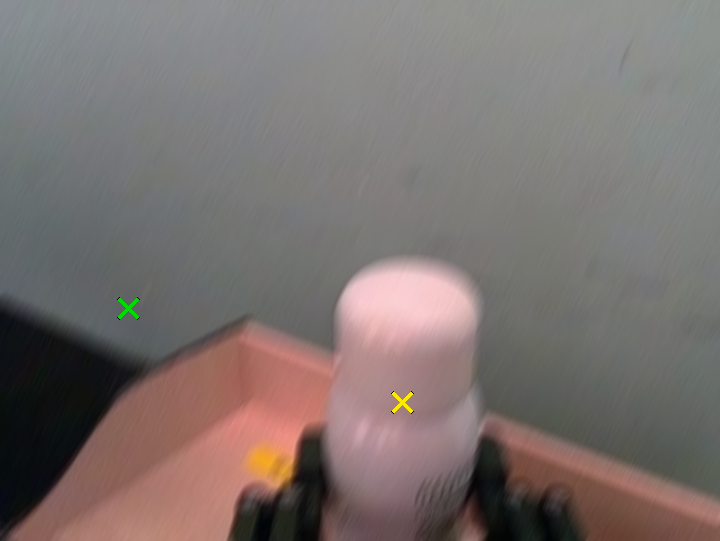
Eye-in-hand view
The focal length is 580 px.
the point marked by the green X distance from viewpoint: 54.9 cm
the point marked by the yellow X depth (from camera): 12.7 cm
